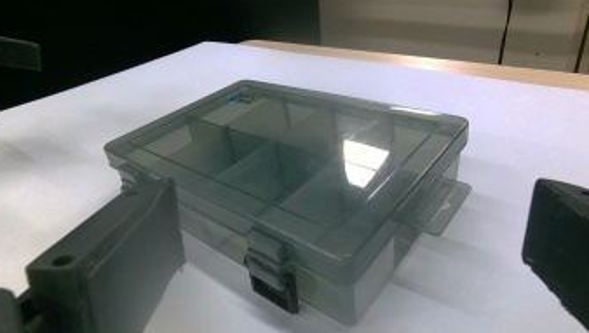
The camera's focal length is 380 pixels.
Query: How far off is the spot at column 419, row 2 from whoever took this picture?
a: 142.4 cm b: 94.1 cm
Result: a: 142.4 cm
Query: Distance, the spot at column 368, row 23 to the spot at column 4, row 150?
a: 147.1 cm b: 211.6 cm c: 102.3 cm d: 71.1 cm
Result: a: 147.1 cm
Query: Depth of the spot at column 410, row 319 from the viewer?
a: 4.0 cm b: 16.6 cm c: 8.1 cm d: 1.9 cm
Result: b: 16.6 cm
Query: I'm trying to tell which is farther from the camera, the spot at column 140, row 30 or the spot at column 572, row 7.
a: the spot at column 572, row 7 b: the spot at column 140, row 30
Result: a: the spot at column 572, row 7
